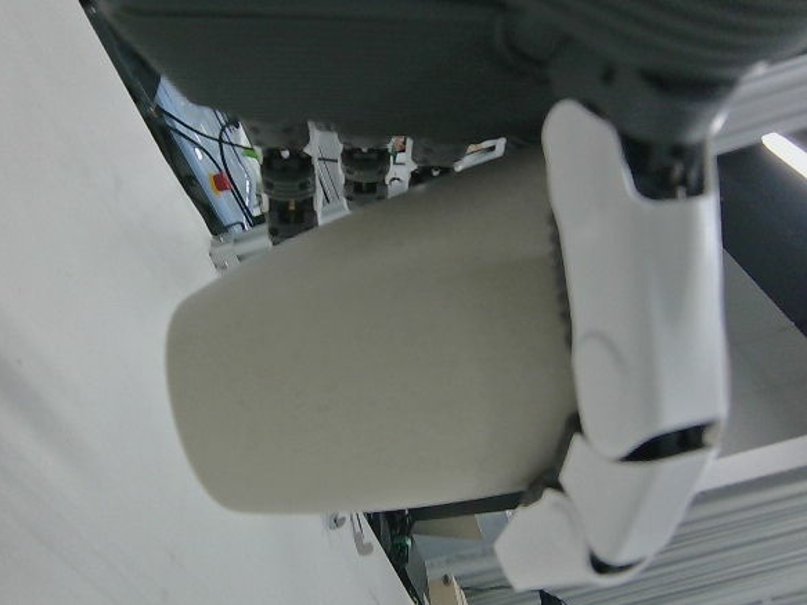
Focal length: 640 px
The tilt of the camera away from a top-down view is 86°.
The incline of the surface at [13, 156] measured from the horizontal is 0°.
